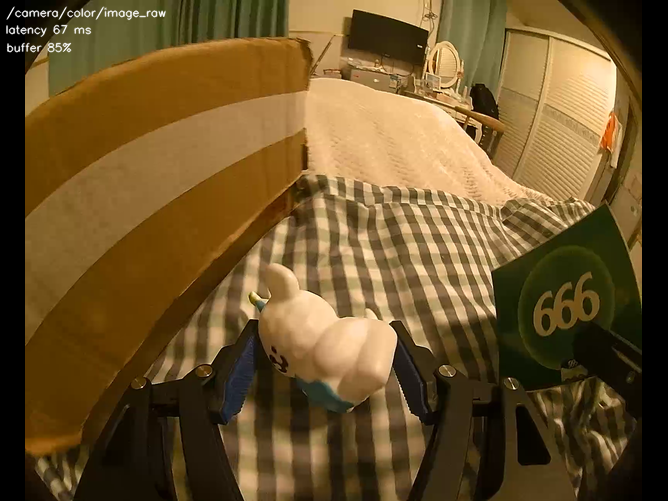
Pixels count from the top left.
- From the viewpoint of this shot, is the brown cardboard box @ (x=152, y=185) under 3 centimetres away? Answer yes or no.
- No
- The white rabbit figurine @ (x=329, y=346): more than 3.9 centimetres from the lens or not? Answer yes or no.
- Yes
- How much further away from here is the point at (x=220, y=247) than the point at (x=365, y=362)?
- 4.0 centimetres
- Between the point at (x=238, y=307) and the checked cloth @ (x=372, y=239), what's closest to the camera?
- The point at (x=238, y=307)
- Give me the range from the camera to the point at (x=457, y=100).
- 158.3 centimetres
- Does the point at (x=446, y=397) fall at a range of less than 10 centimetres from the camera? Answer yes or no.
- Yes
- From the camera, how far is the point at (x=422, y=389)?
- 7.1 centimetres
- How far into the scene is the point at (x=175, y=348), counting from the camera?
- 11.9 centimetres
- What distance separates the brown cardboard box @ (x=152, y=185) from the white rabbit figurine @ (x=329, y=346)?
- 9.0 centimetres
